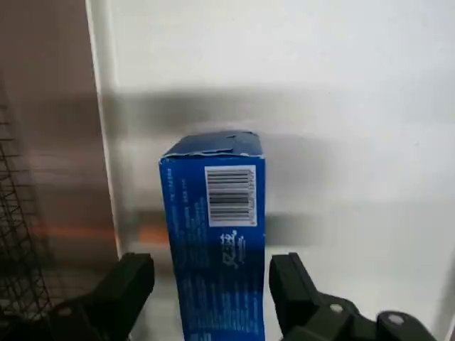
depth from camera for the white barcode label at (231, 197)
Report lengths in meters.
0.141 m

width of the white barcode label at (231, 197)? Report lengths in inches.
1.0 in

